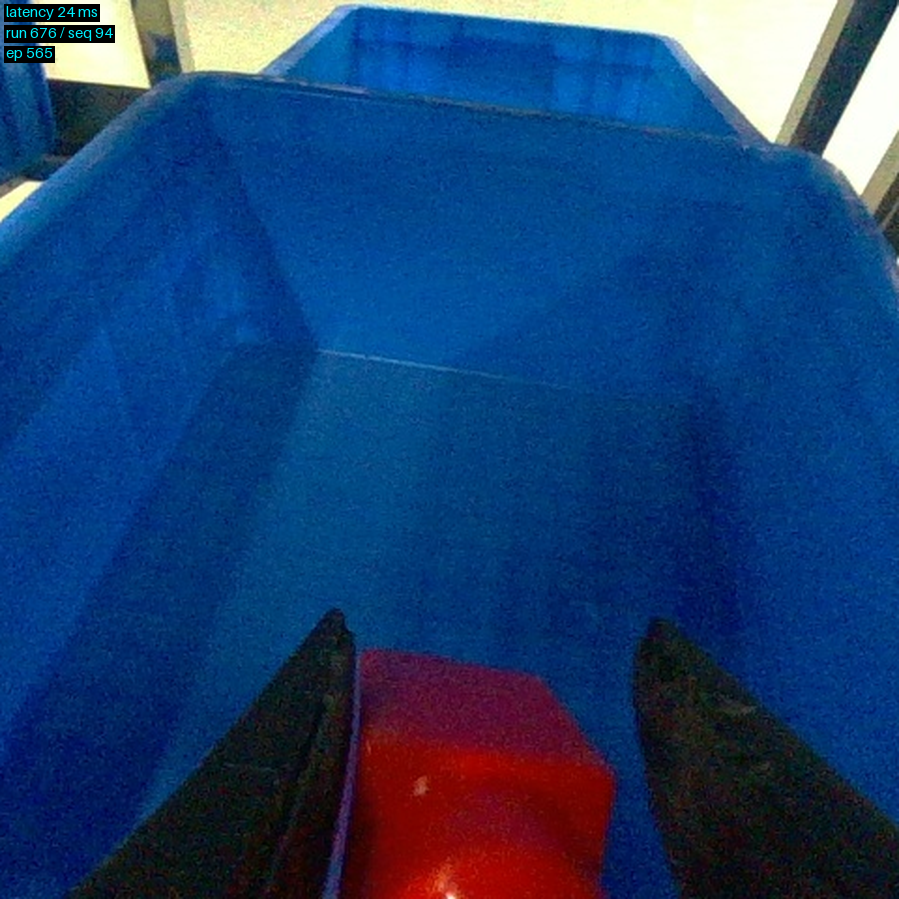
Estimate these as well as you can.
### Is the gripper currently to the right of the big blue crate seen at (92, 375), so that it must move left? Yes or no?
Yes.

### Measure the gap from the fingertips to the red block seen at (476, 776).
2.2cm.

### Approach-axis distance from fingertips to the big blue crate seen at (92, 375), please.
19.7cm.

